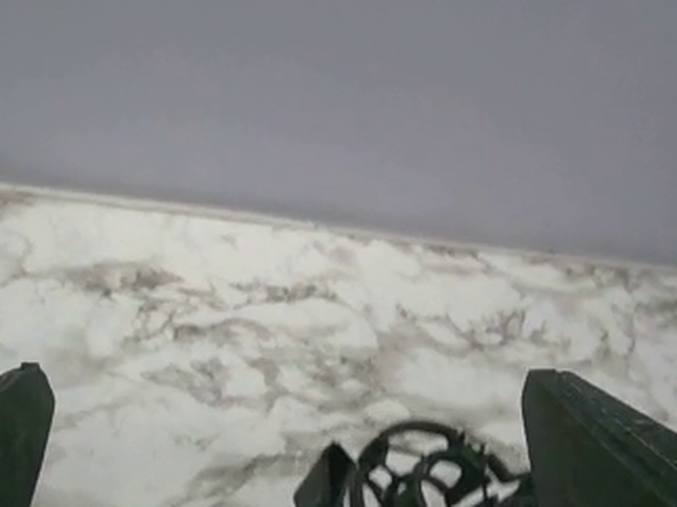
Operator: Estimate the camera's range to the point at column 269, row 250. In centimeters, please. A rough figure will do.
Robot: 75 centimeters.
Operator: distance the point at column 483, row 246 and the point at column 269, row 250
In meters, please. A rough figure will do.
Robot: 0.25 meters.
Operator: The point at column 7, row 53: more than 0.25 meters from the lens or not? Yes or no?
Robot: Yes.
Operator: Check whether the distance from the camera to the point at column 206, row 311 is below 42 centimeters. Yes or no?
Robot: No.
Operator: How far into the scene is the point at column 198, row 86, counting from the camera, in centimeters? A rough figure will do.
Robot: 64 centimeters.
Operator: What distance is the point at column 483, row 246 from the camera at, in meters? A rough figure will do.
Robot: 0.88 meters.
